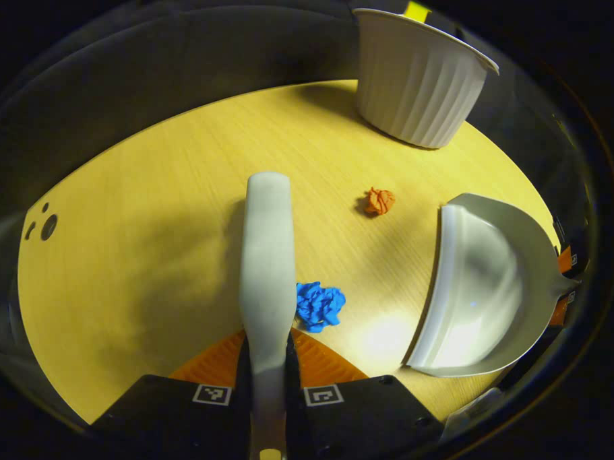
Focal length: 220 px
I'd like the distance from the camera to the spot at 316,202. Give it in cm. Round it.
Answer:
20 centimeters
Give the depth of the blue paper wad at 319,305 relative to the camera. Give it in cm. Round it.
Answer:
14 centimeters
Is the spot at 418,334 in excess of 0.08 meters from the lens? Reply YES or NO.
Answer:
YES
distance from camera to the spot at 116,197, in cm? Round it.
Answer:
18 centimeters
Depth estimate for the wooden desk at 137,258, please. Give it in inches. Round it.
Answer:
6 inches
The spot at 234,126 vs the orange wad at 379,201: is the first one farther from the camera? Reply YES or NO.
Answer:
YES
